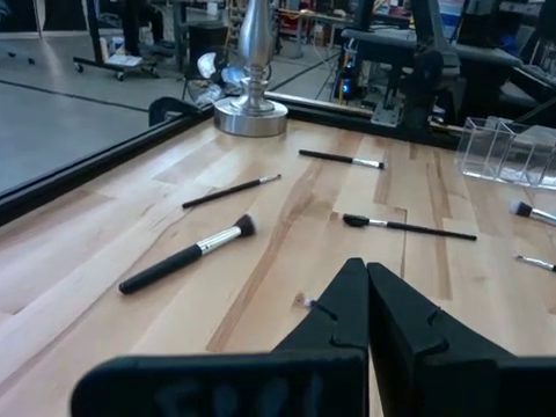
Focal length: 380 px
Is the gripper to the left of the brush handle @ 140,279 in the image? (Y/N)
N.
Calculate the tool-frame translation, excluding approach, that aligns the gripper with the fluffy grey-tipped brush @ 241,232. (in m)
Left: 0.093 m / down: 0.073 m.
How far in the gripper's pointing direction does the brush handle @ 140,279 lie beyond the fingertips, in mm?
About 135 mm.
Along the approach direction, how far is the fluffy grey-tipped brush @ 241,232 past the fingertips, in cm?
About 20.5 cm.
